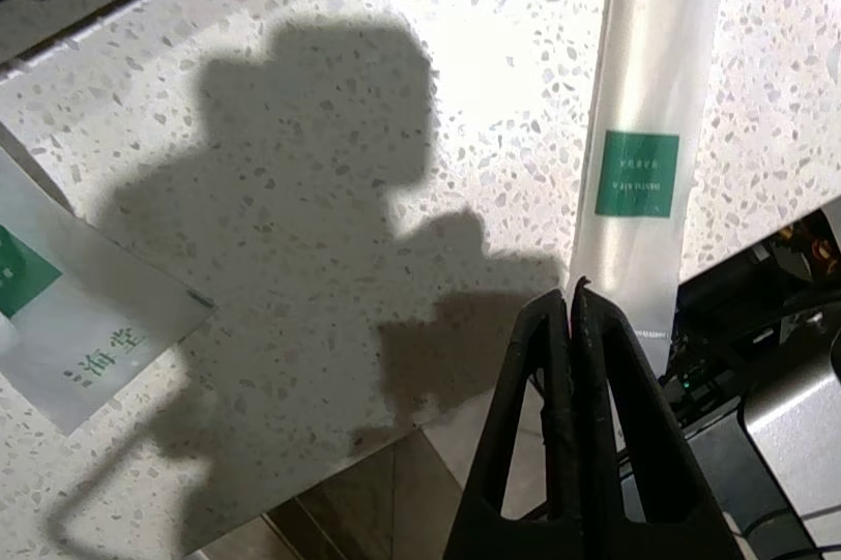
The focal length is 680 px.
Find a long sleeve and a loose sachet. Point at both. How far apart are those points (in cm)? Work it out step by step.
Long sleeve: at (643, 142), depth ≈ 22.3 cm
Loose sachet: at (4, 277), depth ≈ 19.5 cm
Offset across the image ≈ 19.8 cm
Depth offset = 22.3 − 19.5 = 2.8 cm
Total distance = √(offset across the image² + depth offset²) = √(19.8² + 2.8²) = 20.0 cm
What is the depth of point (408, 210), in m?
0.23
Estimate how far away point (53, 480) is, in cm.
24.7
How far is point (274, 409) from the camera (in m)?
0.25
